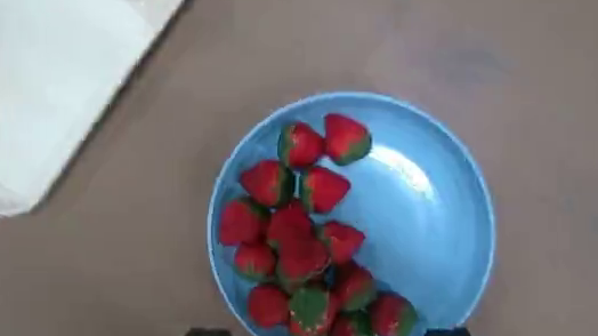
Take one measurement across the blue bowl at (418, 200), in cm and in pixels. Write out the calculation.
True size: about 19.6 cm
Endpoints: (239, 319), (461, 142)
Size in the image = sqrt((461 - 239)^2 + (319 - 142)^2) = 284 px
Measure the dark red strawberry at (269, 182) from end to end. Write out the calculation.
True size: about 3.2 cm
Endpoints: (254, 166), (287, 200)
Size in the image = sqrt((287 - 254)^2 + (200 - 166)^2) = 47 px
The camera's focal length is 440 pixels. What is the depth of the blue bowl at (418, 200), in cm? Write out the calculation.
Depth = focal length * true size / size in the image = 440 * 19.6 / 284 = 30.4 cm
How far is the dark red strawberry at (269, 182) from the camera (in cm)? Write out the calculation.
Depth = focal length * true size / size in the image = 440 * 3.2 / 47 = 30.0 cm
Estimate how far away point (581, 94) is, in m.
0.31
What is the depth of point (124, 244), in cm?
33.3
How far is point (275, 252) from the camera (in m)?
0.31
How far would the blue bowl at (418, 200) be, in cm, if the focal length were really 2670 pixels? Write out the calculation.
Depth = focal length * true size / size in the image = 2670 * 19.6 / 284 = 184.3 cm
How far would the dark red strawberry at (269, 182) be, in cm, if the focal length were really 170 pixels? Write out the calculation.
Depth = focal length * true size / size in the image = 170 * 3.2 / 47 = 11.6 cm
